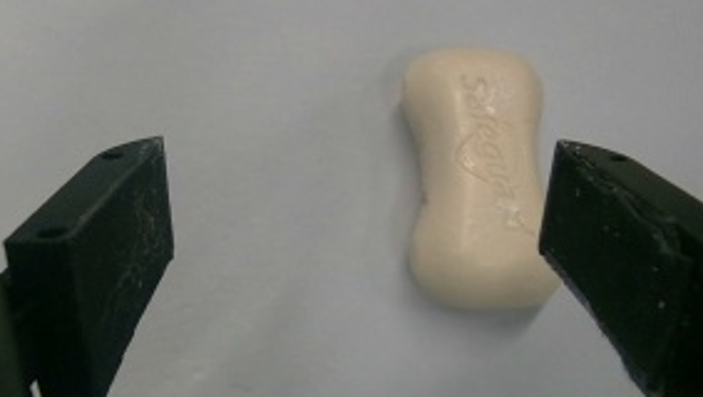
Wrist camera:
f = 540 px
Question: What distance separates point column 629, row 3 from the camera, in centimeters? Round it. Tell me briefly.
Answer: Around 24 cm.

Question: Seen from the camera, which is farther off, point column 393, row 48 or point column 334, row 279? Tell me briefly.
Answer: I'd go with point column 393, row 48.

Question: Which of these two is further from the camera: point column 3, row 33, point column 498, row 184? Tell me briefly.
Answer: Point column 3, row 33, by depth.

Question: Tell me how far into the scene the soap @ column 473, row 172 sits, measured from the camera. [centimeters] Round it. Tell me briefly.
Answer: 18 cm, roughly.

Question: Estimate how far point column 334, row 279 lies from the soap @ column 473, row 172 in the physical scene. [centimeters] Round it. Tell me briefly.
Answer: Close to 6 cm.

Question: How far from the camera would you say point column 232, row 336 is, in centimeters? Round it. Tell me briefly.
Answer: 18 cm from the camera.

